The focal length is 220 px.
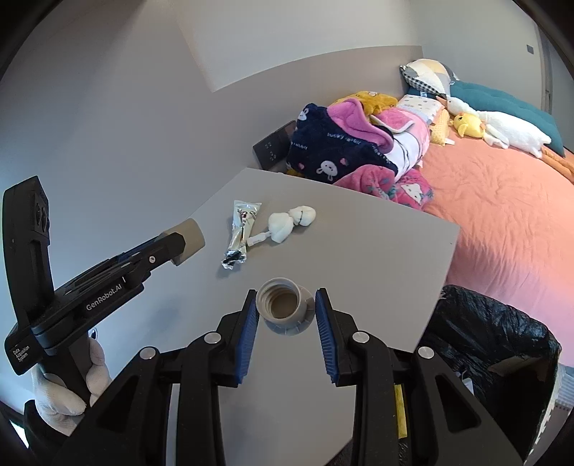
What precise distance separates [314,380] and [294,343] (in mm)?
50

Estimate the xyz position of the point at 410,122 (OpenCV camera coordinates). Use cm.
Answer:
(41.7, -40.8, 58.4)

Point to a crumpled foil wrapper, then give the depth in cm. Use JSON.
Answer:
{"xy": [242, 229], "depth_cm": 35.3}

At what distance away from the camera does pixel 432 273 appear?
0.224 m

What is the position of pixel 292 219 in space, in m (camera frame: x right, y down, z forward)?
(0.006, -0.032, 0.327)

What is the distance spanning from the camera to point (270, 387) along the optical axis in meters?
0.200

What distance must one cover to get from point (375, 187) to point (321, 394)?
0.366m

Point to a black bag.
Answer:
[484, 351]

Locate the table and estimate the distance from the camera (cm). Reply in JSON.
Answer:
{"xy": [376, 279], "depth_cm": 24.6}

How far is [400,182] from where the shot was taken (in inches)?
23.70

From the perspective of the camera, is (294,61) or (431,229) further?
(294,61)

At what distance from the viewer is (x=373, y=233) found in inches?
11.37

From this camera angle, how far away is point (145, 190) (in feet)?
1.235

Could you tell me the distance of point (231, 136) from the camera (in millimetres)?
475

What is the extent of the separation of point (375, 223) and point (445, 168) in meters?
0.726

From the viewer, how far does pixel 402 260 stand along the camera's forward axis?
0.817ft

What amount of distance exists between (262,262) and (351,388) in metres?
0.207

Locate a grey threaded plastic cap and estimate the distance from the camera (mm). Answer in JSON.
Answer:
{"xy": [283, 310], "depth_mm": 118}

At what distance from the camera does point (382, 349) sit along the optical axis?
0.223 ft

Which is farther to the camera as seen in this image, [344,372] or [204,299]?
[204,299]
